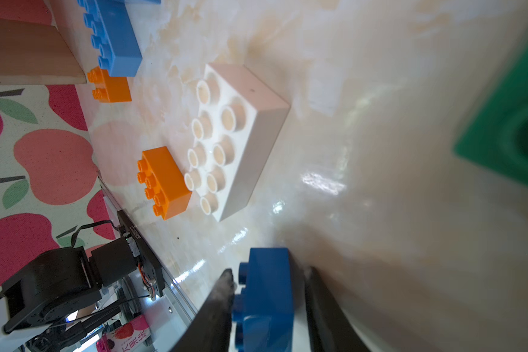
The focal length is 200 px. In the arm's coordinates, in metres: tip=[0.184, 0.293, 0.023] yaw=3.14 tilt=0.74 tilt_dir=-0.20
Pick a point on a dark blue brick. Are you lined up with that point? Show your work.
Dark blue brick: at (266, 297)
Where the gripper would land if lowered vertically: (285, 265)
Offset right in the image ≈ 0.009 m (measured in the arm's xy plane; from this camera angle, the point appears left of the landing spot)
Offset up in the image ≈ 0.007 m (measured in the arm's xy plane; from this camera angle, the point appears below the landing spot)
Image right, in the arm's axes = (cos(yaw), sin(yaw)) = (cos(3.14), sin(3.14)) = (-1.000, 0.002)
Image up, in the arm's axes = (-sin(yaw), cos(yaw)) = (-0.002, -1.000)
Move = offset right × image right + offset up × image up = 0.009 × (-1.000, 0.002) + 0.007 × (-0.002, -1.000) = (-0.009, -0.007) m
Target = tip + move = (0.184, 0.293) + (-0.009, -0.007) = (0.175, 0.286) m
Length of the move = √((-0.009)² + (-0.007)²) = 0.011 m
Lined up (within 0.02 m)? 0.011 < 0.02, so yes
